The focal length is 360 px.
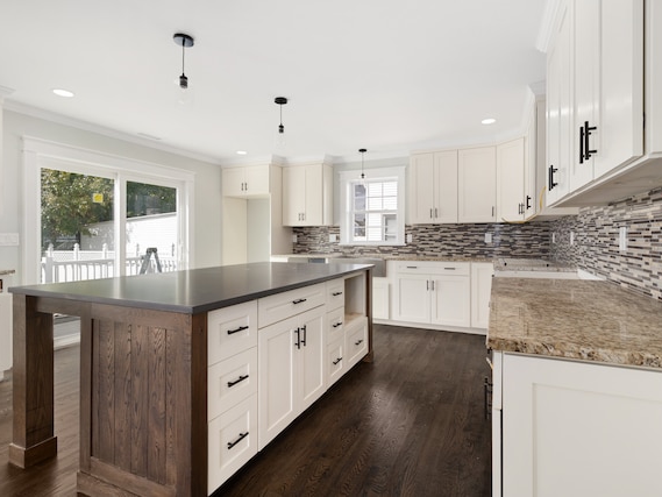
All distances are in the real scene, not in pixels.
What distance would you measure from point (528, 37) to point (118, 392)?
2.95 meters

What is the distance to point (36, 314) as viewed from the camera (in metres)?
1.79

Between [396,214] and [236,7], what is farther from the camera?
[396,214]

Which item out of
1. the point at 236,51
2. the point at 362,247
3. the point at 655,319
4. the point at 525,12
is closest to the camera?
the point at 655,319

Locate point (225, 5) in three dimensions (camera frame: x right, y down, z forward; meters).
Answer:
(-0.57, -1.31, 1.94)

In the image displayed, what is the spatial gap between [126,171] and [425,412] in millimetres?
4193

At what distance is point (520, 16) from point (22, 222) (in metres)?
4.35

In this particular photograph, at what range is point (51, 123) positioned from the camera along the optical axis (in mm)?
3635

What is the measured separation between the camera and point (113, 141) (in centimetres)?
416

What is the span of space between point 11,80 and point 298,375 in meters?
3.19

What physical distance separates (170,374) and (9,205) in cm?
311

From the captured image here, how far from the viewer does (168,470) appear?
145cm

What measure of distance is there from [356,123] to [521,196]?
2055 mm

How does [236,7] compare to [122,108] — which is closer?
[236,7]

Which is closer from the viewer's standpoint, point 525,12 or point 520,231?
point 525,12

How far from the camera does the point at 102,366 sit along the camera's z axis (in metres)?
1.62

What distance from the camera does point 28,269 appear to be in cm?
350

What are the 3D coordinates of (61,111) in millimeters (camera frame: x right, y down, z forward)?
(-2593, -1322, 3538)

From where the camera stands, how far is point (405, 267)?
451 centimetres

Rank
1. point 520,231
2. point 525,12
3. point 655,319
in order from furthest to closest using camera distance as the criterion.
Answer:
point 520,231 → point 525,12 → point 655,319

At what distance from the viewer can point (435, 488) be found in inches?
63.5

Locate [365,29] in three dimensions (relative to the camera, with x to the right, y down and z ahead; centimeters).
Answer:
(21, -131, 214)

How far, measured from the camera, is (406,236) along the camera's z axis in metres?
5.08
